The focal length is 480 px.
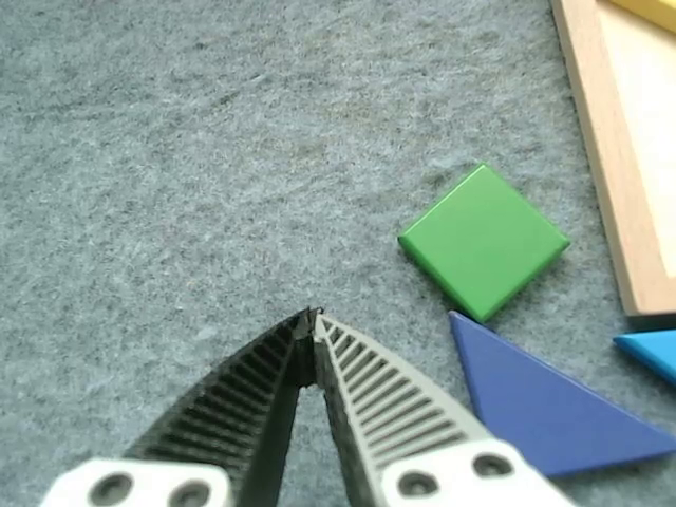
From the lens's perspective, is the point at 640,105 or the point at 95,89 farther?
the point at 95,89

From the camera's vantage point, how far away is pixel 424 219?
0.465ft

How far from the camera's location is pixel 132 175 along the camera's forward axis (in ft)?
0.575

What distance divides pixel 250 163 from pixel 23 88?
107 mm

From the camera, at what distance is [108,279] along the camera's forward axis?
0.167 m

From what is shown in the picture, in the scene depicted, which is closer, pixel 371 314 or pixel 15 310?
pixel 371 314

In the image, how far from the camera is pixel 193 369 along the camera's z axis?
0.153 m

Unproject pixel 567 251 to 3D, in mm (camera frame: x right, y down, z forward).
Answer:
(68, 0, 142)

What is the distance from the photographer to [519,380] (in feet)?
0.416

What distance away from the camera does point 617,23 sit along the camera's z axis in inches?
6.03

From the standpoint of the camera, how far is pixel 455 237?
13.9cm

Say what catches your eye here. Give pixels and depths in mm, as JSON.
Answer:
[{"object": "green square", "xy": [485, 241], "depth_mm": 137}]

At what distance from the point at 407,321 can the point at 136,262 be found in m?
0.095

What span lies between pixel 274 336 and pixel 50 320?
0.099m

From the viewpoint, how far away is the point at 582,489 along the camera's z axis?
0.412 ft

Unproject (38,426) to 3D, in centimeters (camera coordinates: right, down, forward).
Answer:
(-9.9, 5.7, 15.9)

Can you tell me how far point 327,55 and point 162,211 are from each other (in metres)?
0.082
